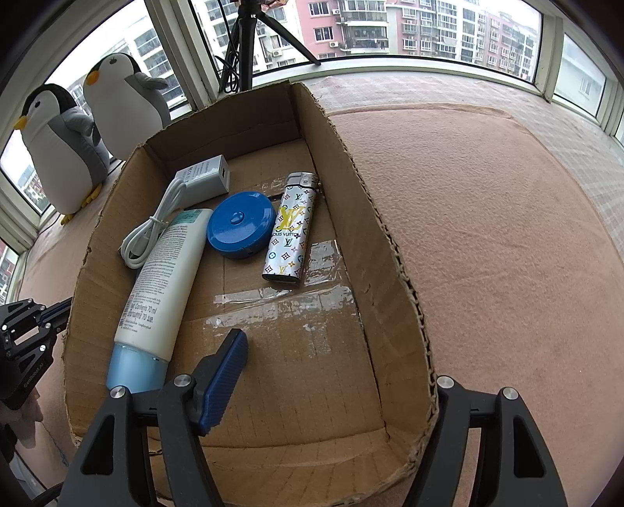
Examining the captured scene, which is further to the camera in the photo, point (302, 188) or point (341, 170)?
point (302, 188)

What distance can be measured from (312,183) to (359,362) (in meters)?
0.127

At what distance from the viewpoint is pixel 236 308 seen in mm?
147

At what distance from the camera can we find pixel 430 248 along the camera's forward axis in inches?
6.03

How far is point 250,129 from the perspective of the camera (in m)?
0.209

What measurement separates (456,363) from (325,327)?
0.272 ft

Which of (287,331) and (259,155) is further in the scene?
(259,155)

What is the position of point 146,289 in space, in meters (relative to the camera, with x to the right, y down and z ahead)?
(-0.108, 0.014, 0.129)

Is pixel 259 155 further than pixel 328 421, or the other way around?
pixel 259 155

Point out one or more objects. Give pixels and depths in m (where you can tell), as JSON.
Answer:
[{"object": "black tripod", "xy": [246, 43]}, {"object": "open brown cardboard box", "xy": [367, 218], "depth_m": 0.099}]

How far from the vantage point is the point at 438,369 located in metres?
0.116

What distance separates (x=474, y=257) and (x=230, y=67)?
0.445 metres

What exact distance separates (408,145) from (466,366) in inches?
8.27

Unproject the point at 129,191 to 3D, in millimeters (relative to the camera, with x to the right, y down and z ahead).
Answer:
(-168, -70, 165)

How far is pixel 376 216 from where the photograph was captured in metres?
0.090

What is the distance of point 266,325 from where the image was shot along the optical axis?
0.455ft

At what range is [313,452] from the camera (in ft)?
0.321

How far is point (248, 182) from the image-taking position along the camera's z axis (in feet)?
0.677
